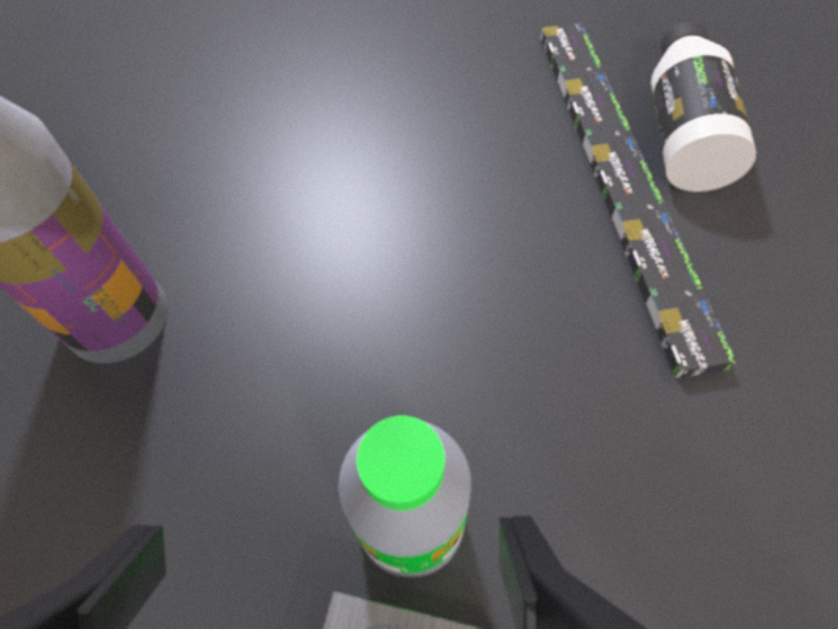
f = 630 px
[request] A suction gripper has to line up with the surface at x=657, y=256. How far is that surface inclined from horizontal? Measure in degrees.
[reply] 0°
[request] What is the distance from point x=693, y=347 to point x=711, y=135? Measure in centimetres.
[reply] 12.5 centimetres
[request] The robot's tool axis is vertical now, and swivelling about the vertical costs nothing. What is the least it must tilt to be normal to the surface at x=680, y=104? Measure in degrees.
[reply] 49°
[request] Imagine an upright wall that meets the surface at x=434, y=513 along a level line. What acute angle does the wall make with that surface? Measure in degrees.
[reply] 31°
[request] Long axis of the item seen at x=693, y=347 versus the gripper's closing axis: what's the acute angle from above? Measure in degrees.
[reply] 82°
